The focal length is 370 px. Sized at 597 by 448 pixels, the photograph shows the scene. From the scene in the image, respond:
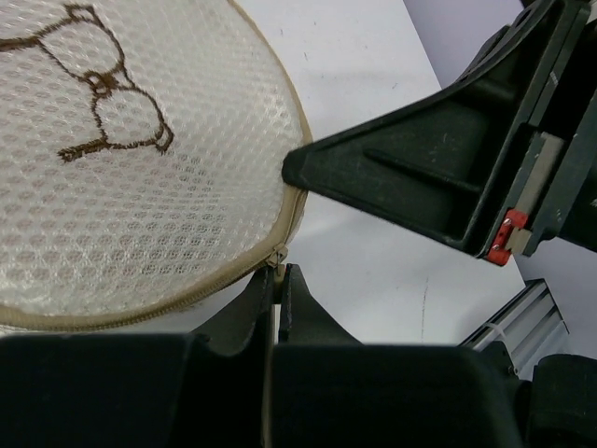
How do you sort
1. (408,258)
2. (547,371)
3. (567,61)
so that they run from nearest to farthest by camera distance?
(567,61) < (547,371) < (408,258)

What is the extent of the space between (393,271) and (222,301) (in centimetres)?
19.7

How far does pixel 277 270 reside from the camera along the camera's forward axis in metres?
0.133

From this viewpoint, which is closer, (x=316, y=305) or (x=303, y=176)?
(x=316, y=305)

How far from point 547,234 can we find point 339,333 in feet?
0.328

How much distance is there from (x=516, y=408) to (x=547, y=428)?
0.037 m

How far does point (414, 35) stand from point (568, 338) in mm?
533

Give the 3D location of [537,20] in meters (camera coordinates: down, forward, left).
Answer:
(-0.076, 0.133, -0.088)

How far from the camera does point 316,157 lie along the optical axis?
0.506 feet

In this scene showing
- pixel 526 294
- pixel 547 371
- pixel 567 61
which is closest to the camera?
pixel 567 61

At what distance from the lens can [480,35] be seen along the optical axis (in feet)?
1.825

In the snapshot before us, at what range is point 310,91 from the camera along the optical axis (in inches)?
15.89

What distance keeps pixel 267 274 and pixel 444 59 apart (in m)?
0.620

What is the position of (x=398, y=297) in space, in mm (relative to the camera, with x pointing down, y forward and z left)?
(75, 388, -108)

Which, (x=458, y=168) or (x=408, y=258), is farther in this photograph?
(x=408, y=258)

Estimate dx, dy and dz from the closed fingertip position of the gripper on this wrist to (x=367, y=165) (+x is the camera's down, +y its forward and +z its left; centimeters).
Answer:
(-4.3, 0.4, -3.5)

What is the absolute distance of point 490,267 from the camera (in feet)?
1.659

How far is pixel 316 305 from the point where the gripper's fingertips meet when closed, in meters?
0.052

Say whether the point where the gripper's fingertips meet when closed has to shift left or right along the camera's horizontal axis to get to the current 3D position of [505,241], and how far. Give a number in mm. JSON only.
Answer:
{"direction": "right", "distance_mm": 82}

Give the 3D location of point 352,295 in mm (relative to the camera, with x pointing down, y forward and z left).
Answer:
(67, 353, -53)

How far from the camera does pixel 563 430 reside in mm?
280

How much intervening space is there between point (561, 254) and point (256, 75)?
581mm

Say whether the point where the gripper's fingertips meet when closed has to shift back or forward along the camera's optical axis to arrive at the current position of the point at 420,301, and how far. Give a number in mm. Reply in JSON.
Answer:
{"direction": "forward", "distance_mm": 256}

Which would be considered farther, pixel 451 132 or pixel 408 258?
pixel 408 258

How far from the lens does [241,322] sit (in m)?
0.086

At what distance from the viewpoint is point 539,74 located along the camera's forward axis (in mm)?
132

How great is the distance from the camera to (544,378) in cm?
31.4
